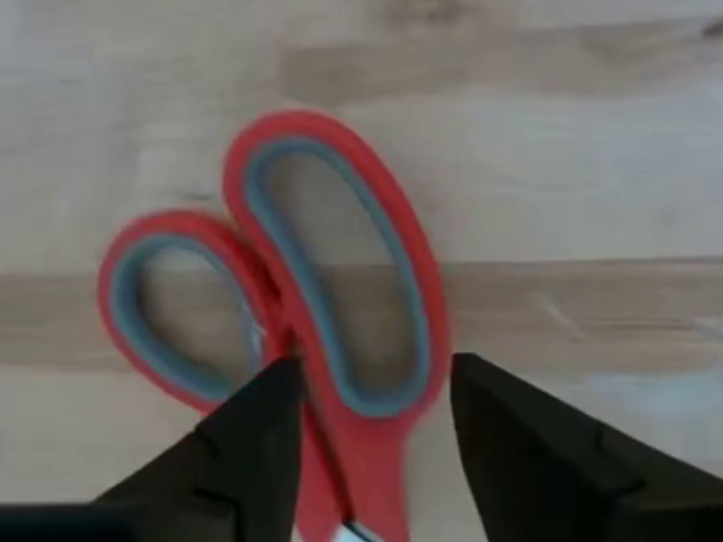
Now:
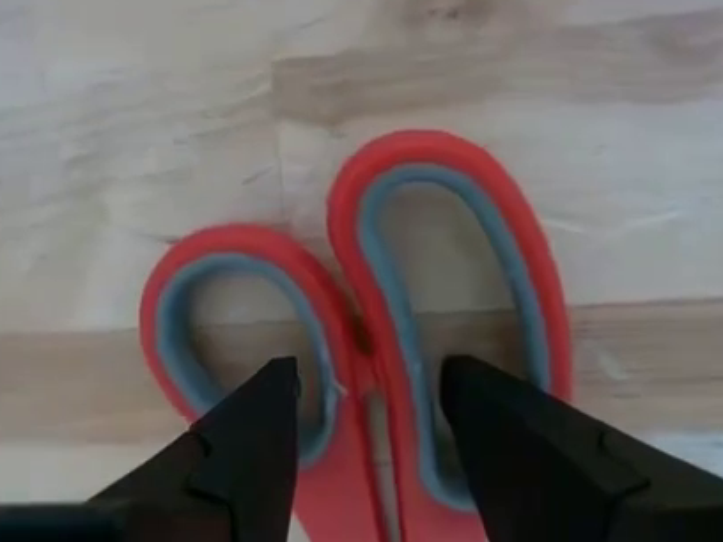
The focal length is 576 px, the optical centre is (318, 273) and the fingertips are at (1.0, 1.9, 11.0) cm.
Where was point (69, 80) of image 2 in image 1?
[115, 63]
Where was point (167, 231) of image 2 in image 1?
[188, 187]
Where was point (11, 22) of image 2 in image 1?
[70, 13]
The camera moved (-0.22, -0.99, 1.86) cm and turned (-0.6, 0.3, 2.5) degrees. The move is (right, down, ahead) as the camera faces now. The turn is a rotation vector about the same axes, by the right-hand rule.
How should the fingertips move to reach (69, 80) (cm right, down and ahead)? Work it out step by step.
In image 1: (115, 63)
Lens distortion: small
With the camera's turn undone = (115, 63) rotated by (0.6, -0.3, -2.5) degrees = (102, 65)
Parallax in x = 102 − 69 = 33 px
Pixels from centre = 102 − 318 = -216 px
Depth = (focal length × move right − pixels from centre × move ahead) ÷ parallax = (576 × (-0.22) − (-216) × 1.86) ÷ 33 = (-126.72 − (-401.76)) ÷ 33 = 275.04 ÷ 33 = 8.3 cm
Right of the camera = (x − centre x) × depth ÷ focal length = (69 − 318) × 8.3 ÷ 576 = -3.6 cm
Down from the camera = (y − centre y) × depth ÷ focal length = (80 − 273) × 8.3 ÷ 576 = -2.8 cm
From the fingertips = (right, down, depth) − fingertips = (-3.6, -2.8, 8.3) − (1.0, 1.9, 11.0) = (-4.6, -4.7, -2.7) cm
Is that point where the fingertips would close? no
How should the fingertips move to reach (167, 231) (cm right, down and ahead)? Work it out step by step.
In image 1: (188, 187)
Lens distortion: small
With the camera's turn undone = (188, 187) rotated by (0.6, -0.3, -2.5) degrees = (181, 187)
Parallax in y = 187 − 231 = -44 px
Pixels from centre = 187 − 273 = -86 px
Depth = (focal length × move down − pixels from centre × move ahead) ÷ parallax = (576 × (-0.99) − (-86) × 1.86) ÷ (-44) = (-570.24 − (-159.96)) ÷ (-44) = -410.28 ÷ (-44) = 9.3 cm
Right of the camera = (x − centre x) × depth ÷ focal length = (167 − 318) × 9.3 ÷ 576 = -2.4 cm
Down from the camera = (y − centre y) × depth ÷ focal length = (231 − 273) × 9.3 ÷ 576 = -0.7 cm
From the fingertips = (right, down, depth) − fingertips = (-2.4, -0.7, 9.3) − (1.0, 1.9, 11.0) = (-3.4, -2.6, -1.7) cm
Is that point where the fingertips would close? no
